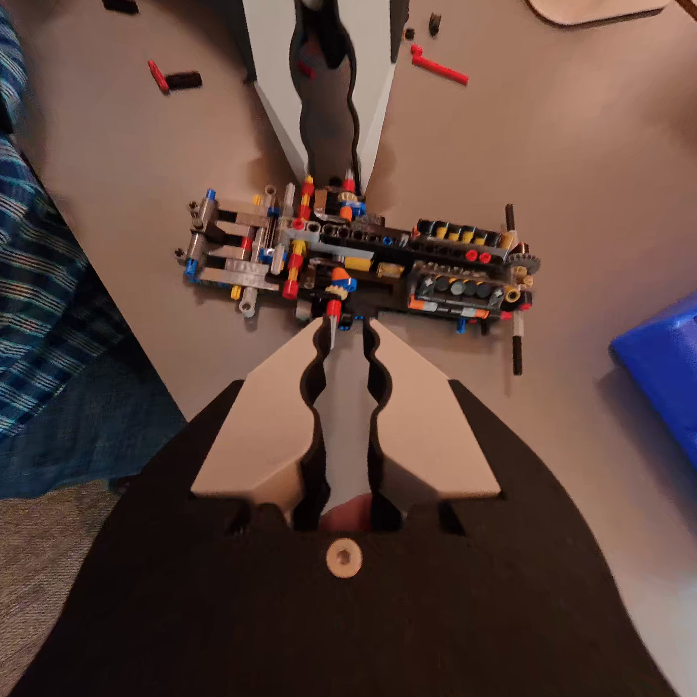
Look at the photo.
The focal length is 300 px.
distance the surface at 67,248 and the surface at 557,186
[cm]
37.1 cm
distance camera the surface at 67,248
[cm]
21.9 cm
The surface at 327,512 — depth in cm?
16.1 cm
